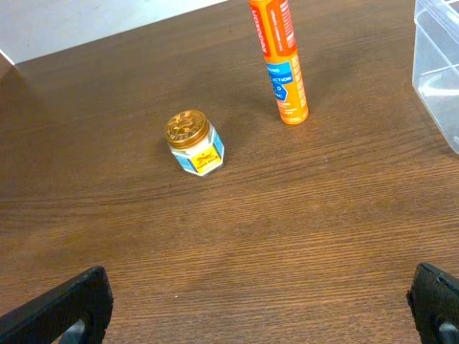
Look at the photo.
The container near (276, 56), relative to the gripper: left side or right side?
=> Right!
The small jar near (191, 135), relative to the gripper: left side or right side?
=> Left!
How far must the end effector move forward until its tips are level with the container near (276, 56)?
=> Something like 19.5 centimetres.
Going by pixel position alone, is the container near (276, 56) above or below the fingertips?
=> In the picture, the container near (276, 56) is above the fingertips.
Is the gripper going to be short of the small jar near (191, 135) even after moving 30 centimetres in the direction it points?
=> no
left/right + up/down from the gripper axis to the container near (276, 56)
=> It's 1.0 centimetres right and 4.6 centimetres up.
